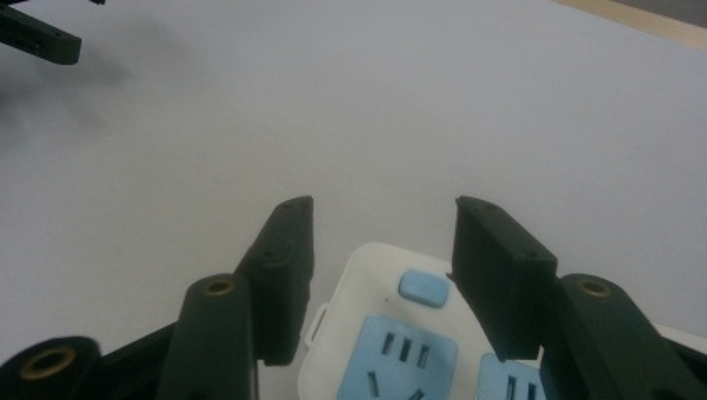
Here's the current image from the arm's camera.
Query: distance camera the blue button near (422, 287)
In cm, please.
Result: About 13.6 centimeters.
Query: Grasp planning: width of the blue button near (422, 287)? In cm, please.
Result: About 1.2 centimeters.
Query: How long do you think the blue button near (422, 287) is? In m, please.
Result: About 0.017 meters.
